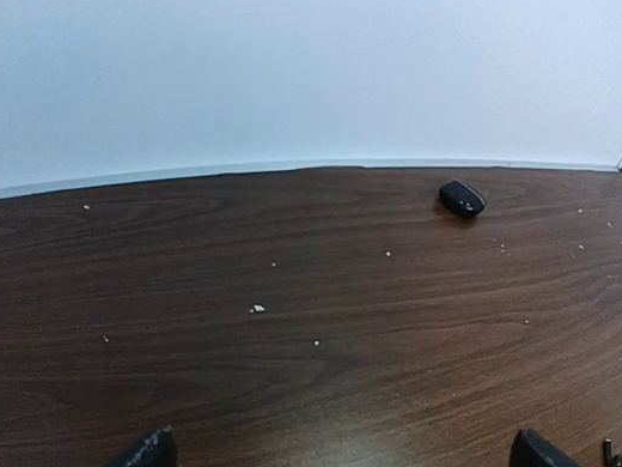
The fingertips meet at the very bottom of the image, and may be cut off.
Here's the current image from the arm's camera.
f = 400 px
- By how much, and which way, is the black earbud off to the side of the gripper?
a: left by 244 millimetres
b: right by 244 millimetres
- b
